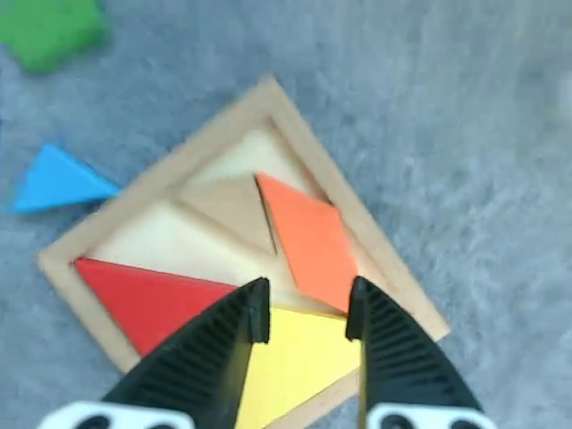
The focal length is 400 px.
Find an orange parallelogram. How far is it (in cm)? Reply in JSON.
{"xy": [313, 236], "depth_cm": 15.8}
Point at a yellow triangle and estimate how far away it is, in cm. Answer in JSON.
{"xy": [295, 353], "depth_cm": 16.2}
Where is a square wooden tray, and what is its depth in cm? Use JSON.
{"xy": [284, 113], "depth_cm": 15.5}
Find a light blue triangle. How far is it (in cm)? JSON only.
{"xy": [58, 179], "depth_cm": 16.0}
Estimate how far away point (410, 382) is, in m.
0.08
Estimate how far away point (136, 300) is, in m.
0.16
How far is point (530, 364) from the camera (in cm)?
16.8
